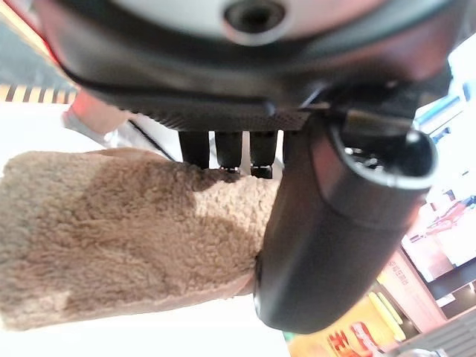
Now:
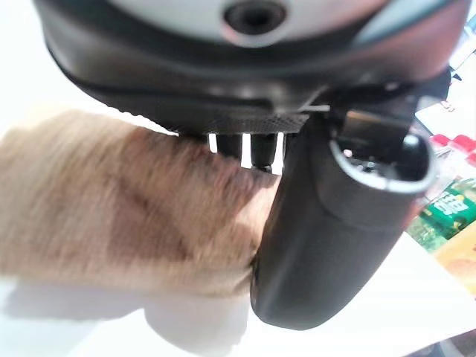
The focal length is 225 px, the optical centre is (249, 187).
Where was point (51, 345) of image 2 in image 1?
out of view
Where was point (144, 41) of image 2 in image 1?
on the gripper
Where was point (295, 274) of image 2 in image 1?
on the gripper
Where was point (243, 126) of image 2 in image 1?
on the gripper
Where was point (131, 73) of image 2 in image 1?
on the gripper
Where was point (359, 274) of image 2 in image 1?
on the gripper
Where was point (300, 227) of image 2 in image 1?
on the gripper
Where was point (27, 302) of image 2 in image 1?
out of view
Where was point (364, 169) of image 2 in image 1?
on the gripper
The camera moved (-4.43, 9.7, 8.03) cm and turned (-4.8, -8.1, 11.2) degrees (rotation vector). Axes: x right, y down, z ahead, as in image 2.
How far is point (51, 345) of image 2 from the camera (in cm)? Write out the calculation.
In image 1: out of view, so can't triangulate
Depth by eye: about 7.9 cm
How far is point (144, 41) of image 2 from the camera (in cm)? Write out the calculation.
In image 1: it moves with the camera, so can't triangulate
Depth by eye: about 4.4 cm
